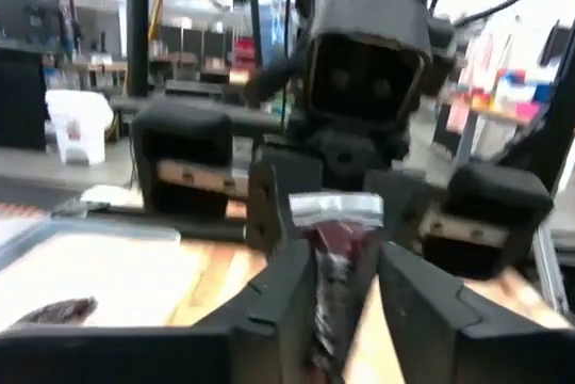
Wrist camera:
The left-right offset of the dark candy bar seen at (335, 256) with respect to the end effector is 3 mm to the left.
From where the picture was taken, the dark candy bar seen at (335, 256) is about 110 mm away.
